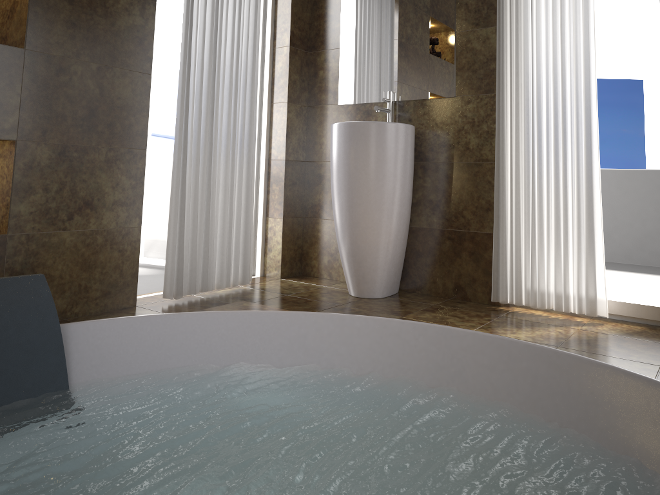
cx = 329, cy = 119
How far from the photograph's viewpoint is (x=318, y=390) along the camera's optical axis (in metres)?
1.36

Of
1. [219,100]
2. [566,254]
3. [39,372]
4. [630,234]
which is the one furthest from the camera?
[630,234]

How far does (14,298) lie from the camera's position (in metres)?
1.35

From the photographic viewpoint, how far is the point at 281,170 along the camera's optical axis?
3424mm

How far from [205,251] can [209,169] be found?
16.1 inches

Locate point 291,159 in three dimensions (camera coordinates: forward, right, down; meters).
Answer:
(3.46, -0.24, 0.25)

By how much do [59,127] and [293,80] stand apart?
1.54 m

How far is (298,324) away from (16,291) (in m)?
0.74

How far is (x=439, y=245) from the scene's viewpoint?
117 inches

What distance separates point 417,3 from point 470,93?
24.8 inches

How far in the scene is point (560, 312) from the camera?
8.74 feet

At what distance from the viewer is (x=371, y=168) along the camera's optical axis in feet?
9.21

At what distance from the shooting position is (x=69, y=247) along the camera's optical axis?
229 cm

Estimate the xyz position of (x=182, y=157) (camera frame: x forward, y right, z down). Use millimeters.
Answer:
(2716, -721, 186)

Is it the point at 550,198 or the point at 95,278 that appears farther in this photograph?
the point at 550,198

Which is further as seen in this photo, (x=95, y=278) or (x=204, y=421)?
(x=95, y=278)

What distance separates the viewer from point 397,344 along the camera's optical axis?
5.02 ft

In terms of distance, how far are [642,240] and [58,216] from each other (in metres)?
4.47

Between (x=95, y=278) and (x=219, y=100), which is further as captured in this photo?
(x=219, y=100)

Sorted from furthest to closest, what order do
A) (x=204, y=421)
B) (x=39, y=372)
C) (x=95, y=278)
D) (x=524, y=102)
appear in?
(x=524, y=102) > (x=95, y=278) > (x=39, y=372) > (x=204, y=421)

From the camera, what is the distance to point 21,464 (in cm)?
97

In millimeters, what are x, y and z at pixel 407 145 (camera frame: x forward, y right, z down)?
(2895, 404, 138)

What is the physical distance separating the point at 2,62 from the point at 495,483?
6.86 ft
